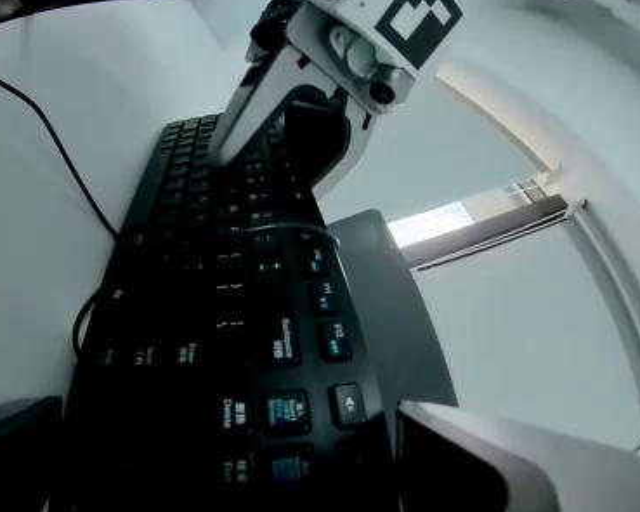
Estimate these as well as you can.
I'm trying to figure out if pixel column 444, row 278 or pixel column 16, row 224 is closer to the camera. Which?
Comparing pixel column 444, row 278 and pixel column 16, row 224, the smaller distance from the camera belongs to pixel column 16, row 224.
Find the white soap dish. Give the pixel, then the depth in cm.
I can't find the white soap dish in this picture.
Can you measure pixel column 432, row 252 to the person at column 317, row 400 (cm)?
This photo doesn't show any person.
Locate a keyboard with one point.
column 233, row 358
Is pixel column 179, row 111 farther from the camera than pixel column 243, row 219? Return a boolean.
true
